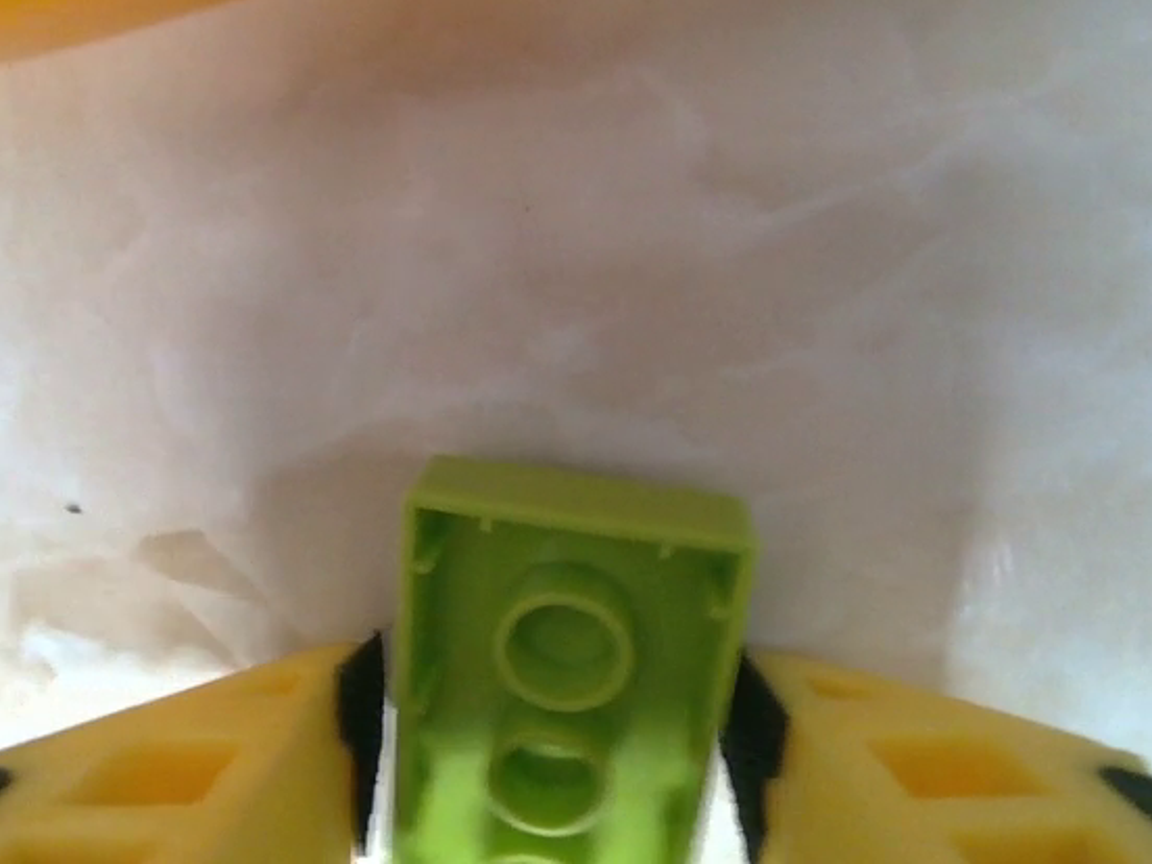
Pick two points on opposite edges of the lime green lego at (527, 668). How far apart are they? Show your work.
Actual span ≈ 3.3 cm
Edges: (398, 658), (731, 684)
Span in pixels = √((731 - 398)² + (684 - 658)²) = 334 px
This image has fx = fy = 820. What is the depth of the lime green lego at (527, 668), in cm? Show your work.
Distance = focal length · actual span / span in pixels = 820 · 3.3 / 334 = 8.1 cm
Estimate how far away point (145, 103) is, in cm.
8.0
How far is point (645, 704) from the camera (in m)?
0.085
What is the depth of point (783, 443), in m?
0.082
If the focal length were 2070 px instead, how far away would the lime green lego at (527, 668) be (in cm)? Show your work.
Distance = focal length · actual span / span in pixels = 2070 · 3.3 / 334 = 20.5 cm
